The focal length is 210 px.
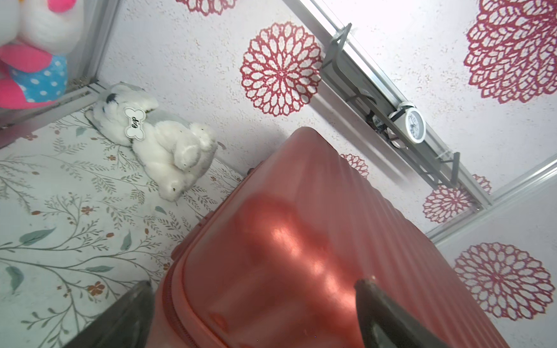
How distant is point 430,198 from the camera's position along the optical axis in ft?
2.58

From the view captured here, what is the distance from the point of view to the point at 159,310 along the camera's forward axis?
154mm

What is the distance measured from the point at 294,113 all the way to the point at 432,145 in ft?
1.22

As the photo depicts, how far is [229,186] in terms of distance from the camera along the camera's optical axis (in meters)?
0.54

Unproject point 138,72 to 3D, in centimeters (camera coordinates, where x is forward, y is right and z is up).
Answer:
(50.2, -35.4, 23.9)

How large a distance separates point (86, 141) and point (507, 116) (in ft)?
3.24

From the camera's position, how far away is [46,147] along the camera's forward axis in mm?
288

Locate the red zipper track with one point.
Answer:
(174, 317)

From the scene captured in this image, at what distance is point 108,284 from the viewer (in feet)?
0.78

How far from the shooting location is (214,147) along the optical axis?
0.41 meters

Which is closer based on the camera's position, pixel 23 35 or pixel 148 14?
pixel 23 35

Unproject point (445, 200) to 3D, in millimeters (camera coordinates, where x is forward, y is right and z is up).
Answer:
(793, 572, -84)

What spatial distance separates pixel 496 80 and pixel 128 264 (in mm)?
859

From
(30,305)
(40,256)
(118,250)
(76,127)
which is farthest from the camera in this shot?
(76,127)

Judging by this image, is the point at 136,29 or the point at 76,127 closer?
the point at 76,127

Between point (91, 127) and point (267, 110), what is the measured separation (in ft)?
1.28

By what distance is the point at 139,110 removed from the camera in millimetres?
347

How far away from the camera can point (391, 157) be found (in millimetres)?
688
